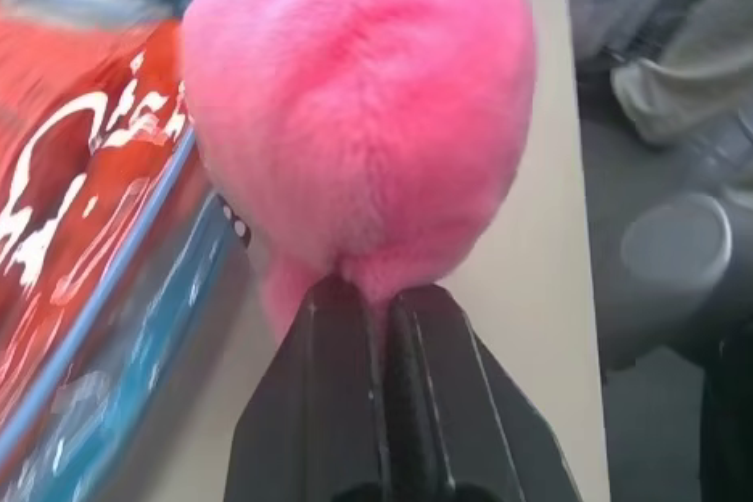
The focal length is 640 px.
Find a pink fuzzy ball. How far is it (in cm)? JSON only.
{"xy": [361, 37], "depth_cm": 7.5}
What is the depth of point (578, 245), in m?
0.22
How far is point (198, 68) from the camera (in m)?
0.08
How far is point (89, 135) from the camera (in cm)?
17.7
